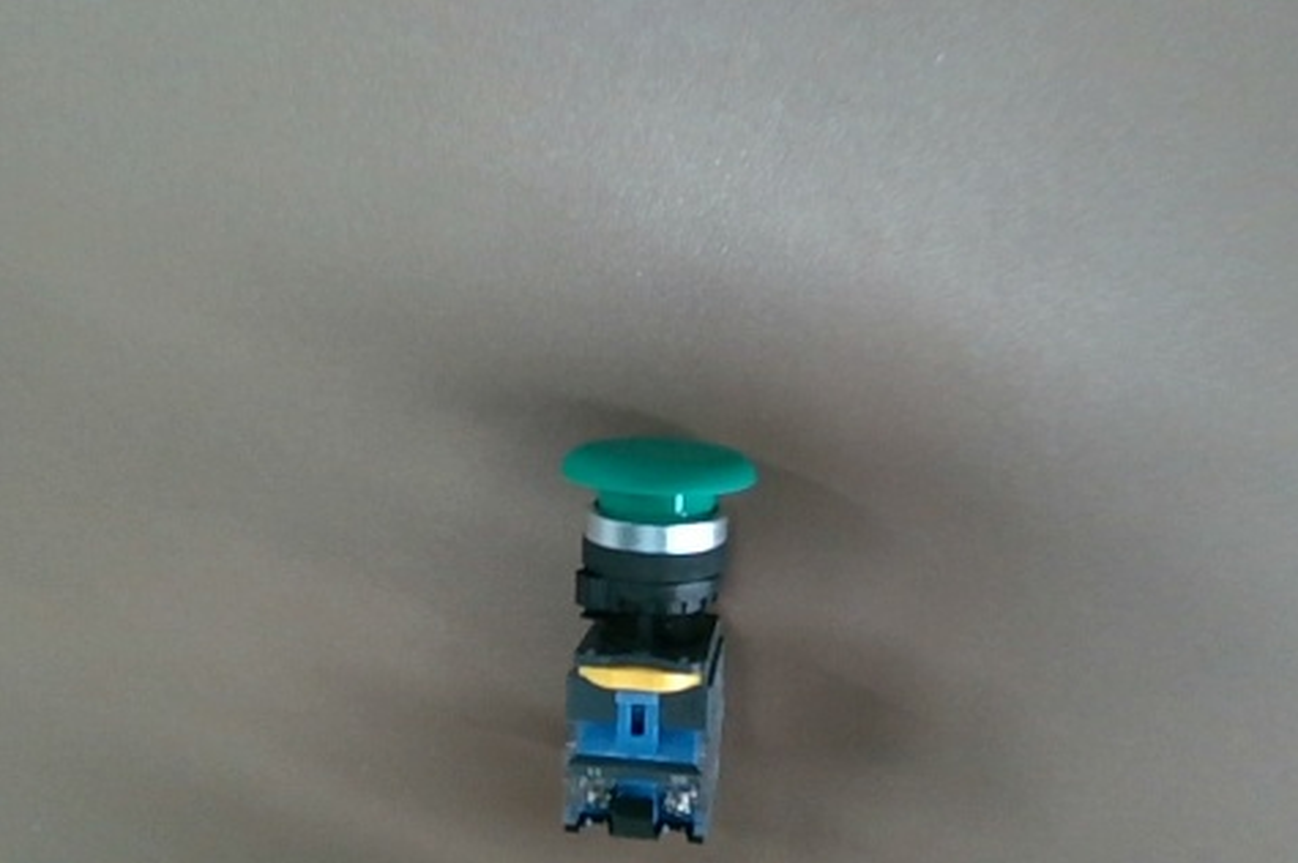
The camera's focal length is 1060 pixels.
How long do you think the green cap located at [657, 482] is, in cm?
3.6 centimeters.
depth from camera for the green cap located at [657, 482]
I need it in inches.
7.8 inches.
